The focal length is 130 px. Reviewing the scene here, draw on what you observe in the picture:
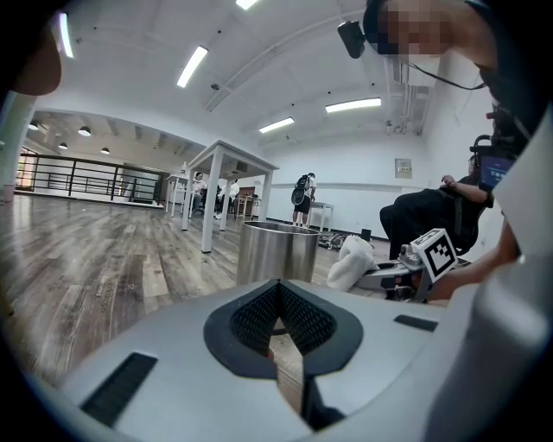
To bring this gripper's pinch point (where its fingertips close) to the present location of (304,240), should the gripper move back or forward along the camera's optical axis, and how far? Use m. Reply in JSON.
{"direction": "forward", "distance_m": 0.188}

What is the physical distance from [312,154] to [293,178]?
1078mm

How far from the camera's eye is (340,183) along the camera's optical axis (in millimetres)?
3581

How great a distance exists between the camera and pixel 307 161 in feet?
13.98

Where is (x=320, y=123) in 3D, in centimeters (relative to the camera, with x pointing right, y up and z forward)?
(138.2, 300.5, 345.4)

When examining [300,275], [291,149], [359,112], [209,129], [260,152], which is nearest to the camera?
[300,275]

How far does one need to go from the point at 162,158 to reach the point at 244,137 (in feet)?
14.43

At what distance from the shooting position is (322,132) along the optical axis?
3.66 m

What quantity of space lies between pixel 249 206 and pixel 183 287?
517.3cm

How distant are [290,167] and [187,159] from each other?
17.575ft

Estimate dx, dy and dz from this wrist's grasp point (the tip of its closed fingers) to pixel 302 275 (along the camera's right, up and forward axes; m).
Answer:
(0.059, -0.095, 0.208)

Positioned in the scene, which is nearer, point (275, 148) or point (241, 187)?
point (275, 148)

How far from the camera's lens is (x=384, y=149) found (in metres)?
2.78

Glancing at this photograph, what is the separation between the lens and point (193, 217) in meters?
2.54

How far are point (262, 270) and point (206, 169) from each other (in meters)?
1.38

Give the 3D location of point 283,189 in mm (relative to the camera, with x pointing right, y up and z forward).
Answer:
(265, 1120, 4957)

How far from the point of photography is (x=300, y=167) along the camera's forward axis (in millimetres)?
4427

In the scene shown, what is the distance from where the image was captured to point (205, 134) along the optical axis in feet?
11.17

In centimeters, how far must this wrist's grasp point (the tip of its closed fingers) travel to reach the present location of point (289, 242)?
18.1

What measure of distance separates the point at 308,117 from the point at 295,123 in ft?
1.56

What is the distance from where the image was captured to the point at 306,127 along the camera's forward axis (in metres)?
3.79

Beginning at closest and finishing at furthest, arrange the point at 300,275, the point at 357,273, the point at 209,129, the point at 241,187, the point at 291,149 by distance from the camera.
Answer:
1. the point at 357,273
2. the point at 300,275
3. the point at 209,129
4. the point at 291,149
5. the point at 241,187

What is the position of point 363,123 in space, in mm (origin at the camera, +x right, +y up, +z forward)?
(2449, 2690, 2821)

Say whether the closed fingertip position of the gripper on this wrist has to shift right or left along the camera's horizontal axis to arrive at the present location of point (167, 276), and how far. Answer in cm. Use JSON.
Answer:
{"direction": "left", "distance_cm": 48.0}

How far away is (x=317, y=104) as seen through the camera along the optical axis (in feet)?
9.01

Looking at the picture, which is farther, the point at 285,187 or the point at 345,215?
the point at 285,187

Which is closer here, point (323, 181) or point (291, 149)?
point (323, 181)
